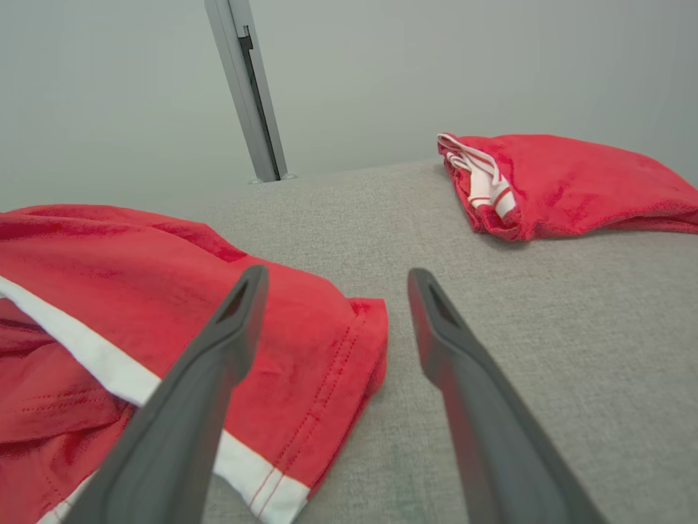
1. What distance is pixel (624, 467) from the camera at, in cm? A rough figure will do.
15 centimetres
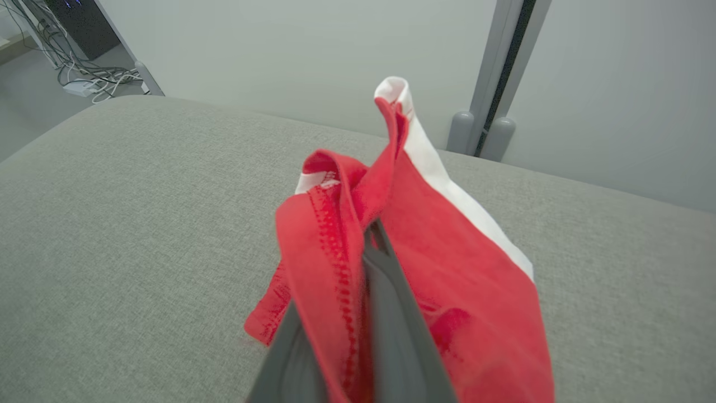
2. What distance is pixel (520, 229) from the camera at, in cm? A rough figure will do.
21 centimetres
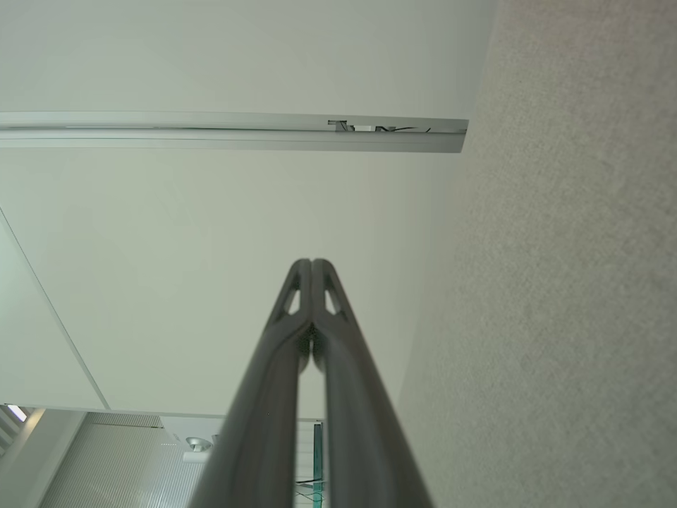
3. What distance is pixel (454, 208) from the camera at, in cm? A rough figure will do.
39 centimetres
